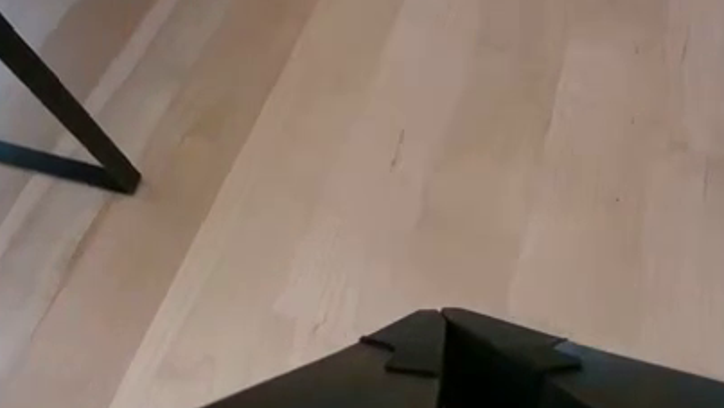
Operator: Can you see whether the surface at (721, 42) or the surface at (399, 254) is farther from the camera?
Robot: surface at (721, 42)
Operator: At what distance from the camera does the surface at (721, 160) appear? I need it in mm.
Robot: 277
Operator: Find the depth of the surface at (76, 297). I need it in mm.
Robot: 261
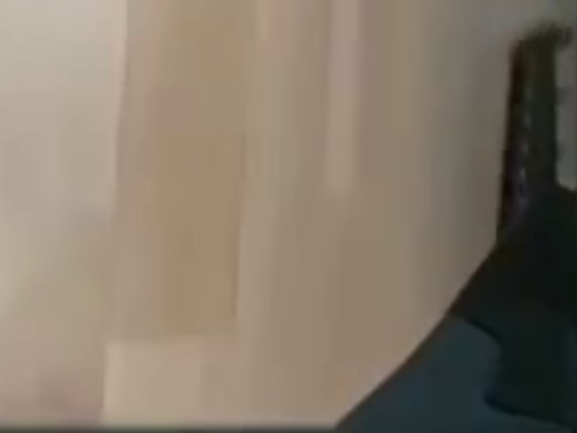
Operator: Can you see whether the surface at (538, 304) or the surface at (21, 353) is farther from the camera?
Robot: surface at (21, 353)
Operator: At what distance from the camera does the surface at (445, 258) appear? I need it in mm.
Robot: 420
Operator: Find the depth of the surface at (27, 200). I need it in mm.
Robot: 349
